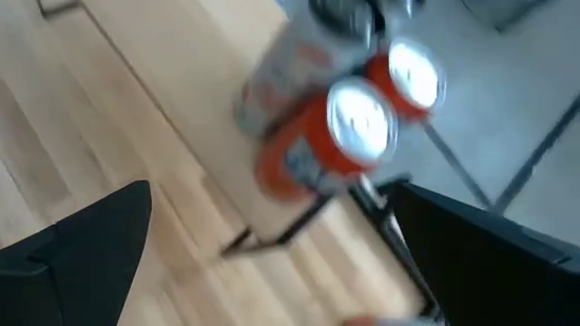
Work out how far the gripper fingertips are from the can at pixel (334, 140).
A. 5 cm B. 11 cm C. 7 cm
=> B. 11 cm
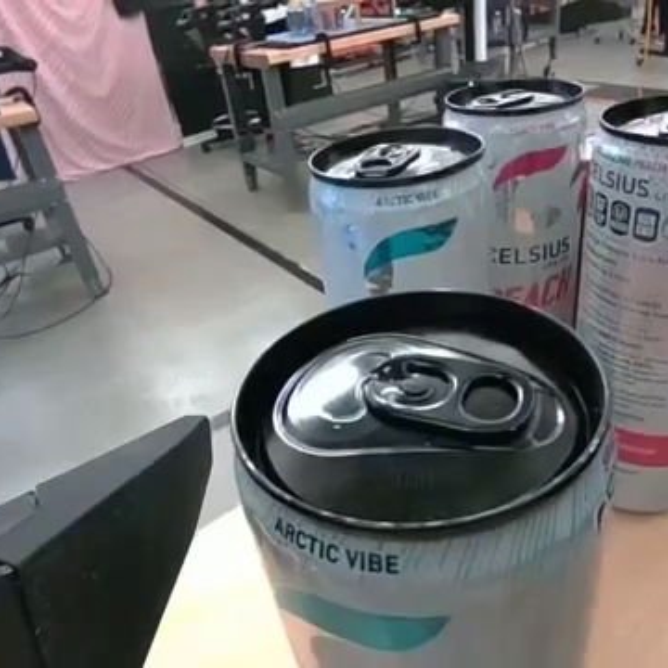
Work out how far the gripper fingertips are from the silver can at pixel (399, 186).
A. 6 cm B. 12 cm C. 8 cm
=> C. 8 cm
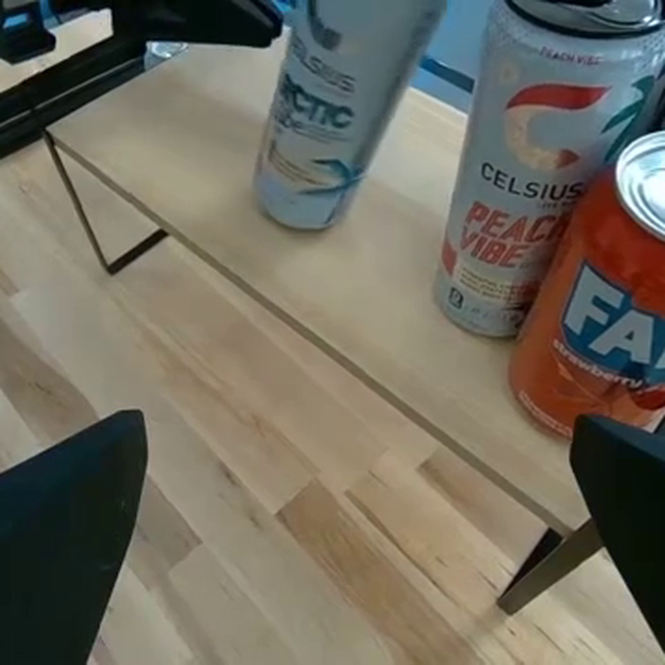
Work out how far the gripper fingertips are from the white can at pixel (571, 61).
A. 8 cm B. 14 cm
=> B. 14 cm
